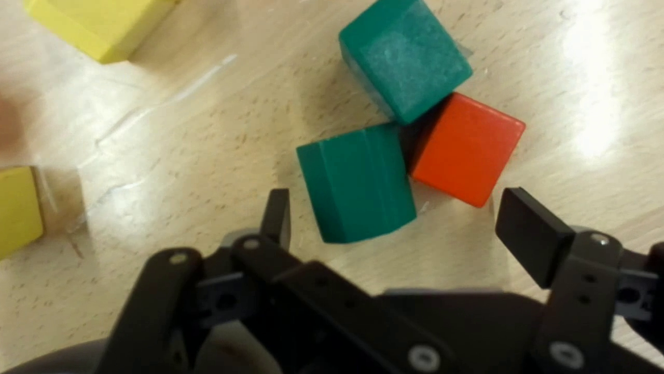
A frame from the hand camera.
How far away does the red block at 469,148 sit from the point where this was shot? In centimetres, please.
Roughly 14.7 cm from the viewpoint.
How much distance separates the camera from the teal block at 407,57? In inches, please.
5.2 in or so.
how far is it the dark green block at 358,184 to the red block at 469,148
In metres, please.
Close to 0.045 m.
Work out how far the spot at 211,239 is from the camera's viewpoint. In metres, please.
0.187 m or so.
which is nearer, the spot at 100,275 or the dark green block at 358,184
Looks like the dark green block at 358,184.
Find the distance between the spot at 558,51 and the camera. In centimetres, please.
It's roughly 16.6 cm from the lens.
